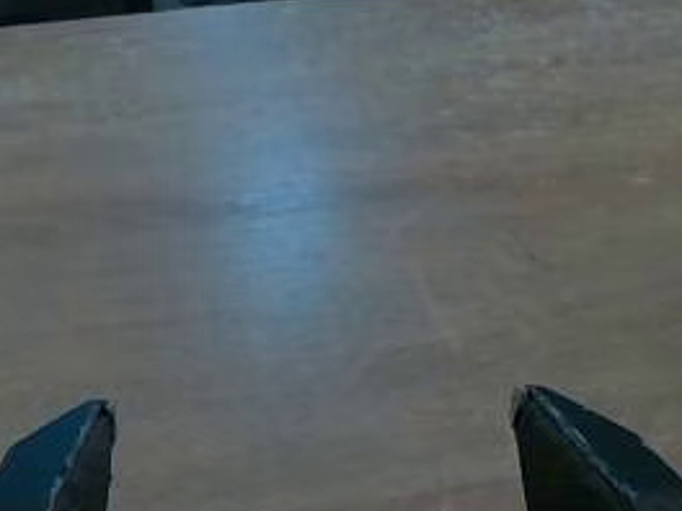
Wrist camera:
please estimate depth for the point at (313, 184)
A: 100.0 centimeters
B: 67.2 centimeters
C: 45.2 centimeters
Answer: C
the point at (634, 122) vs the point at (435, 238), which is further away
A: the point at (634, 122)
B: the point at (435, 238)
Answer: A
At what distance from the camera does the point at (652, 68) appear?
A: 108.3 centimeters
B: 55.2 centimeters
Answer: B
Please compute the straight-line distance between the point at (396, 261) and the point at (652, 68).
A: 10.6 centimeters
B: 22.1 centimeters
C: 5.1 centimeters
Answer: B
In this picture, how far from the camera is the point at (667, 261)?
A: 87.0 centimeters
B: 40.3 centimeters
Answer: B
